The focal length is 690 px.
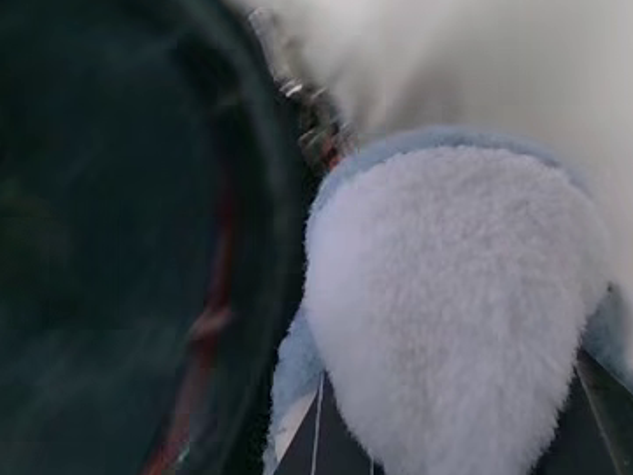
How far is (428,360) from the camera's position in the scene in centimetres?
6.5

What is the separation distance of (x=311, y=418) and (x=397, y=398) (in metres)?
0.011

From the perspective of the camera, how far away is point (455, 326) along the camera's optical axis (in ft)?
0.215

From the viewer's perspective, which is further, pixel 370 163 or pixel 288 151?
pixel 288 151

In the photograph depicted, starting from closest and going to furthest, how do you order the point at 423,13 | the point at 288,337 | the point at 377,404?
the point at 377,404 → the point at 288,337 → the point at 423,13

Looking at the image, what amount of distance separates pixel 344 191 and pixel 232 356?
2.15 inches

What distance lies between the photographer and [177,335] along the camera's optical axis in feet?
0.422

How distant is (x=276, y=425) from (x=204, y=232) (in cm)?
4.1

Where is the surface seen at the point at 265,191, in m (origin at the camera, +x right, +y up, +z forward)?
(-0.009, 0.008, 0.134)

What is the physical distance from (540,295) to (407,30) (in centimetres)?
10.5

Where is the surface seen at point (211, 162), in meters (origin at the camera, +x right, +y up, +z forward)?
(-0.020, 0.015, 0.141)

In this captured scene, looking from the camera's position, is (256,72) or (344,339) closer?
(344,339)

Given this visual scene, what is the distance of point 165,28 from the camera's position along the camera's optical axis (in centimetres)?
15.3

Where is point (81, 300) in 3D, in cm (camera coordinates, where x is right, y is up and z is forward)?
(-4.5, -1.2, 13.5)

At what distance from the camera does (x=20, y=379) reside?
0.434 feet

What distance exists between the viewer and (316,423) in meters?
0.071

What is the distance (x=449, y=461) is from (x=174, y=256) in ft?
0.278

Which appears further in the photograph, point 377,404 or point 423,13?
point 423,13

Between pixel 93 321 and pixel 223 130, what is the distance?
4.5 centimetres

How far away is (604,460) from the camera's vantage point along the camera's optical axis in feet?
0.194

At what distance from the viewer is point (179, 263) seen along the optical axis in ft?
0.439

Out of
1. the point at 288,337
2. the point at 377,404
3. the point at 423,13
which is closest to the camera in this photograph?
the point at 377,404

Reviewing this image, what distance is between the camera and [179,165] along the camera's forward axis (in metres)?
0.142
